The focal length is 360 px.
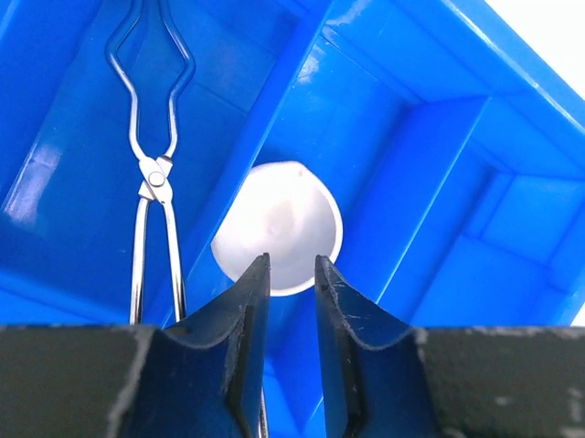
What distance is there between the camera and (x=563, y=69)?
0.780 feet

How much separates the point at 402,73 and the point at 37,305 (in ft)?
0.676

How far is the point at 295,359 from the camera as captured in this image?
0.663 feet

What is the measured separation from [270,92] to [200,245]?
73 mm

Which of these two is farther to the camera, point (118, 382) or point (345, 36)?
point (345, 36)

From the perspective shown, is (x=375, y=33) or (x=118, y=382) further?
(x=375, y=33)

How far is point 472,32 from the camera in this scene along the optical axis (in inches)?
4.95

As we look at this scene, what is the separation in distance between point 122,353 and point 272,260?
15.8 centimetres

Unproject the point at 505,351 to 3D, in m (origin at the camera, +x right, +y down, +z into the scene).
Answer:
(0.019, 0.012, 0.032)

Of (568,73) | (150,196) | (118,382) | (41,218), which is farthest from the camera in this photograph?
(568,73)

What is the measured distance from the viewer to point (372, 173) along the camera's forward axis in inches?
8.34

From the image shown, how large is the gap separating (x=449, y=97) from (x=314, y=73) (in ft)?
0.227

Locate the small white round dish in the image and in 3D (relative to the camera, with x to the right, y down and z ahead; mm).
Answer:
[284,220], at (-6, -1, 189)

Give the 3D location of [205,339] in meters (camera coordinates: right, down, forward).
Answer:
(-0.017, 0.022, 0.066)

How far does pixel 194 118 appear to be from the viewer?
6.92 inches

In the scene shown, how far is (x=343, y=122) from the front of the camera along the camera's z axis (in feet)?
0.654

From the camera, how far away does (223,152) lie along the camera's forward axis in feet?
0.601

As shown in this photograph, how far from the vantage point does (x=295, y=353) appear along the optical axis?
0.674 feet
